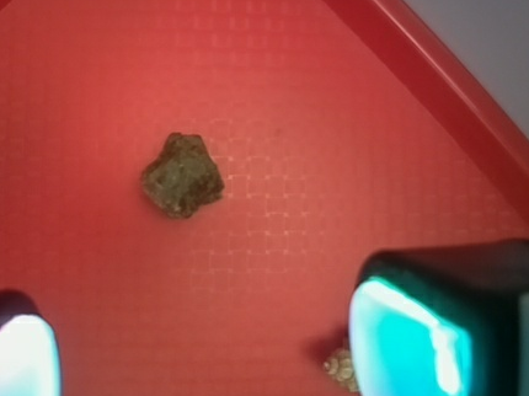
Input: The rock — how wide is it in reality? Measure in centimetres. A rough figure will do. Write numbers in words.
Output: three centimetres
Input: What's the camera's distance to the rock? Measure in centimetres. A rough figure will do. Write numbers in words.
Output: sixteen centimetres
